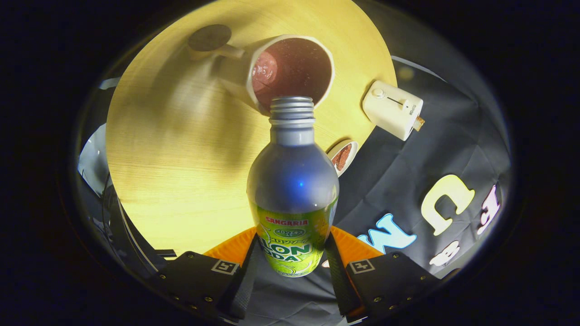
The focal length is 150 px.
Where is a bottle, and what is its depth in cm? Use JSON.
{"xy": [292, 178], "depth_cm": 7.9}
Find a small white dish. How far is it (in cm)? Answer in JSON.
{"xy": [343, 144], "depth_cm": 42.5}
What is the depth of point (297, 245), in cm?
9.6
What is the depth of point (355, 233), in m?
0.680
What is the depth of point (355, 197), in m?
0.703
